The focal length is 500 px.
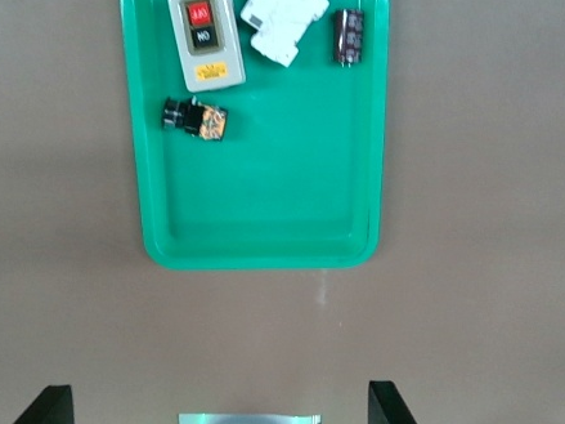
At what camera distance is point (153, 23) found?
50.0cm

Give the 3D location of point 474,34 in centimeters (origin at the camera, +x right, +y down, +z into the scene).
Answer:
(19.7, -18.3, 52.0)

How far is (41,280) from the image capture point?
1.958ft

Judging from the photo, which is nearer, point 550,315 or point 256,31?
point 256,31

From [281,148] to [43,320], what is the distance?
370mm

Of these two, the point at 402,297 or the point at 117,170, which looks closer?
the point at 117,170

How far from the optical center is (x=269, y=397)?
0.661 metres

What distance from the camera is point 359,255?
568mm

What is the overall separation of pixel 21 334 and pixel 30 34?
14.55 inches

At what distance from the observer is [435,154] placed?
56.0cm

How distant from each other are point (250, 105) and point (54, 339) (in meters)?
0.390

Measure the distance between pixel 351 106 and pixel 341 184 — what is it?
8.8 centimetres

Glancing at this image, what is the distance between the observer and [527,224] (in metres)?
0.591

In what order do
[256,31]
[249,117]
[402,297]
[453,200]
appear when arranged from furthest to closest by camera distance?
[402,297], [453,200], [249,117], [256,31]

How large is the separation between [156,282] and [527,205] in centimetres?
44.3

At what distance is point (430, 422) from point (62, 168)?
571 millimetres

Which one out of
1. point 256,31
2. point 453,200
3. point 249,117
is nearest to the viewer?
point 256,31

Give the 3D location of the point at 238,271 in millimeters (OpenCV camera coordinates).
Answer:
(-53, 71, 600)

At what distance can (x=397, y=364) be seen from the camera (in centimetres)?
64.9

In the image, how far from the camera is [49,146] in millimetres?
543

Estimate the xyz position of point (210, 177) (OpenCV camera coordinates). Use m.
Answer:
(-0.082, -0.039, 0.561)

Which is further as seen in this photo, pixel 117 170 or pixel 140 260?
pixel 140 260

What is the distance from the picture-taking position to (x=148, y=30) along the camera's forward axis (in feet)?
1.624
